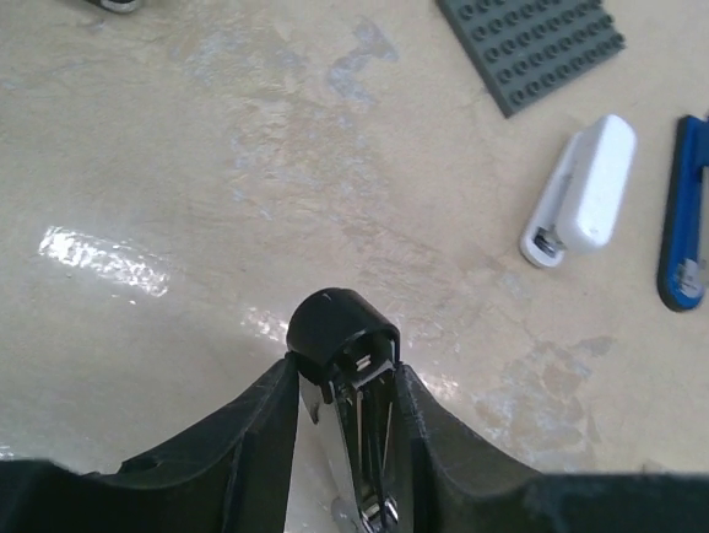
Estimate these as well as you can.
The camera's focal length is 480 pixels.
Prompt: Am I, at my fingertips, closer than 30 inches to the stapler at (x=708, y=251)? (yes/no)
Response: yes

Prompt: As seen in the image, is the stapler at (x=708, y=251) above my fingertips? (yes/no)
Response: yes

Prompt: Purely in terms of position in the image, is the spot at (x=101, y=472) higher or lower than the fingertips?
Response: lower

